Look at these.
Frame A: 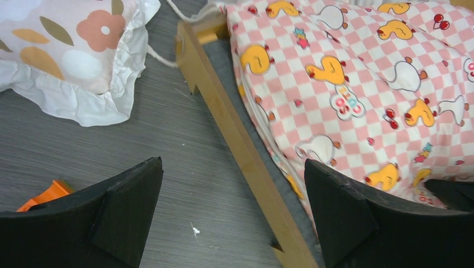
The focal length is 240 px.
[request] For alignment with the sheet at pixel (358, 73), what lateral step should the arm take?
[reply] For the sheet at pixel (358, 73): 14.5cm right.
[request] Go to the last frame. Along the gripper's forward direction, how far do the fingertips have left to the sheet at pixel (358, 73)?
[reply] Roughly 15.6cm ahead of the tips.
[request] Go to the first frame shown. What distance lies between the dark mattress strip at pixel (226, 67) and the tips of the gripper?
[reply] Around 19.5cm to the dark mattress strip at pixel (226, 67).
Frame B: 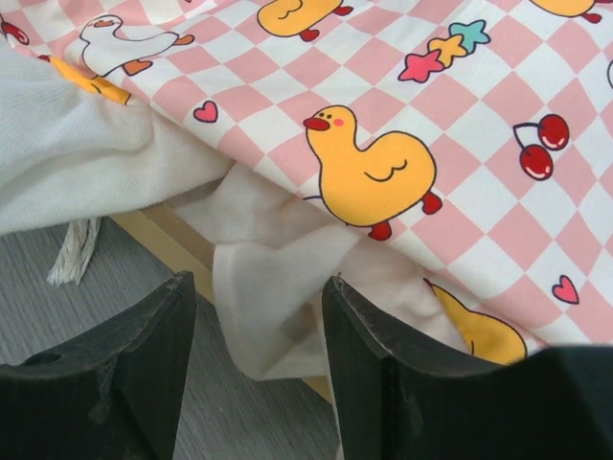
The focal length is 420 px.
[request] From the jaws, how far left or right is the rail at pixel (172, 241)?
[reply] For the rail at pixel (172, 241): 3.3cm left.
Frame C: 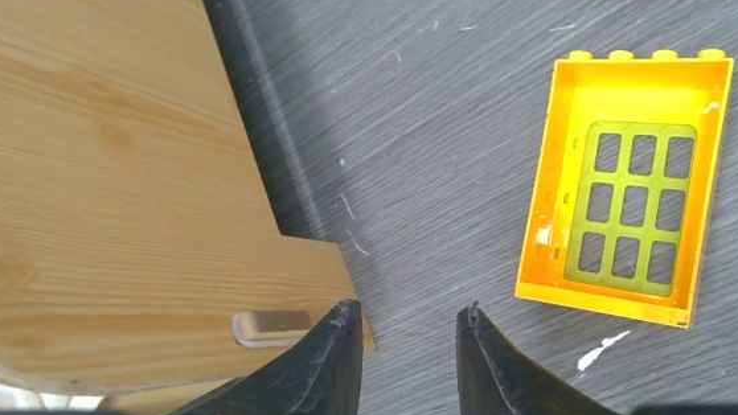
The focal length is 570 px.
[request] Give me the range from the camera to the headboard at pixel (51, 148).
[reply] I'd estimate 18.6cm.
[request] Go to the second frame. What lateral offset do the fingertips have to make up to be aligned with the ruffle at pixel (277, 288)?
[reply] It comes to 0.7cm right.
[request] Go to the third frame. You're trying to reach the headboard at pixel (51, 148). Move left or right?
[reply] From what I can see, left.
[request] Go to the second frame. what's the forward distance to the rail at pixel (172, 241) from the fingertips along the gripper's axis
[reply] 2.0cm forward.
